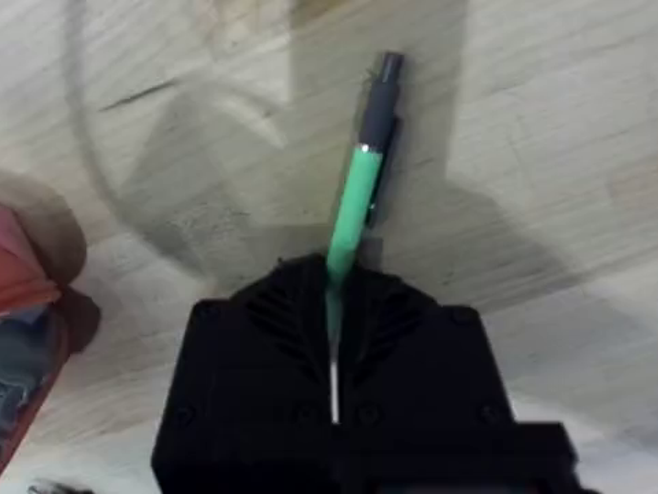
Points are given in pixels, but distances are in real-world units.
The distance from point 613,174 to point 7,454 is 24 cm.
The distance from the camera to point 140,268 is 21 cm.
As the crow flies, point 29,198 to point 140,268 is 5 cm.
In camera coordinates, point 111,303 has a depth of 22 cm.
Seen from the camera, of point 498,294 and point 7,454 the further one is point 498,294.
